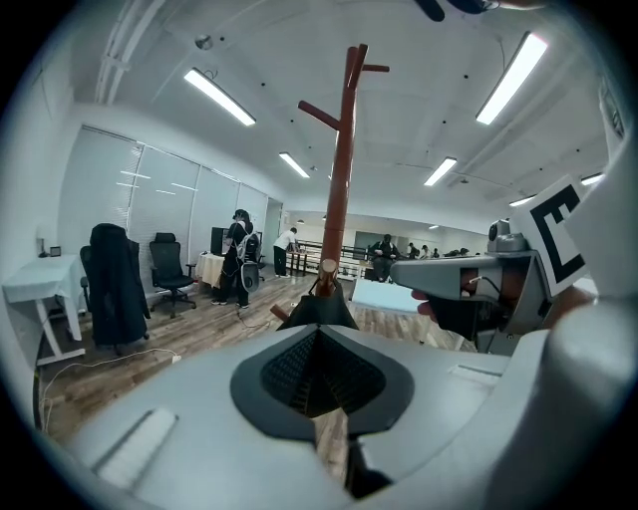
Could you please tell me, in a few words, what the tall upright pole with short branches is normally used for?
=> Hanging coats and hats
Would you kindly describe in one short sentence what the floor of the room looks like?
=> The floor has a brownish, wood-plank look.
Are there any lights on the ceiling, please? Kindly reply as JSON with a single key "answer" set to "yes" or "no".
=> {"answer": "yes"}
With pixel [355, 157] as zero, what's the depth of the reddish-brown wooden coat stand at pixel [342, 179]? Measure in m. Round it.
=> -3.5m
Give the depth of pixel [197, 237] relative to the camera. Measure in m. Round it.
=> 2.4m
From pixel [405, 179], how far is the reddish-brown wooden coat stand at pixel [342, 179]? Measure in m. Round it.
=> 4.9m
